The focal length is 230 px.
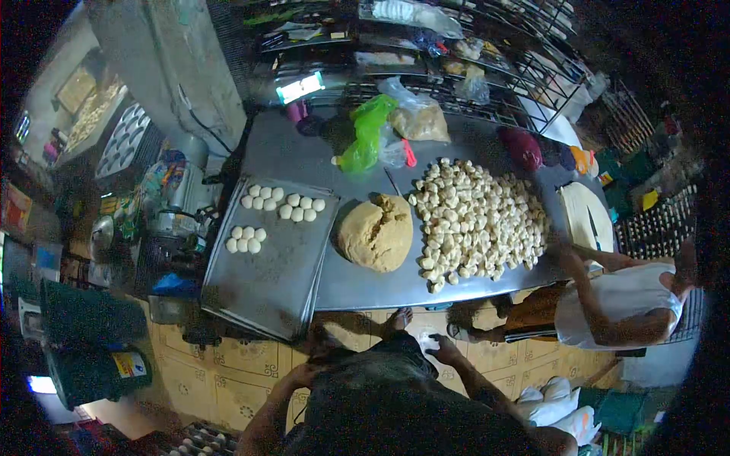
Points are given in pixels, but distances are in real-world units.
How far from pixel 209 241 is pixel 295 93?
0.597 m

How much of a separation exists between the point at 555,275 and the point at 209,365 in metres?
2.034

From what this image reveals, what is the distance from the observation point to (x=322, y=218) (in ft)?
2.271

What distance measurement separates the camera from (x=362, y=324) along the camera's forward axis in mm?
1358

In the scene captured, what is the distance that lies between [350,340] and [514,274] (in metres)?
1.037

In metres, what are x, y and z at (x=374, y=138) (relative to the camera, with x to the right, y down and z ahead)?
(0.062, -0.309, 0.727)

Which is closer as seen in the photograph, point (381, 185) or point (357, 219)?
point (357, 219)

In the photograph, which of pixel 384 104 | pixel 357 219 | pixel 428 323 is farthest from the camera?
pixel 428 323

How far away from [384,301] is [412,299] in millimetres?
89

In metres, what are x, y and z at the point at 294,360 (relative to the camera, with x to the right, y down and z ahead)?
(-0.374, 0.799, 1.259)

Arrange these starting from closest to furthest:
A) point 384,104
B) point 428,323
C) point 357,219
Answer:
1. point 357,219
2. point 384,104
3. point 428,323

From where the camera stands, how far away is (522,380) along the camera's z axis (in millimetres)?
1139

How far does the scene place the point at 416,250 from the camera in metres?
0.721

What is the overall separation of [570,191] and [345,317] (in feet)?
4.810

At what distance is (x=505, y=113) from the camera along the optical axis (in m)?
0.989

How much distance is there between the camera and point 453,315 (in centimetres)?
139.0

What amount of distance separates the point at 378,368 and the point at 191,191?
76.2 cm

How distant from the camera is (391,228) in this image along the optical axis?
665mm

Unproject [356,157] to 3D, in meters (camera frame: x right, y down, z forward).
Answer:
(0.003, -0.246, 0.743)

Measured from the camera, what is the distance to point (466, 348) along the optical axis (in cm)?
124.1

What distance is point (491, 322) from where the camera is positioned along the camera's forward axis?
1.280 m
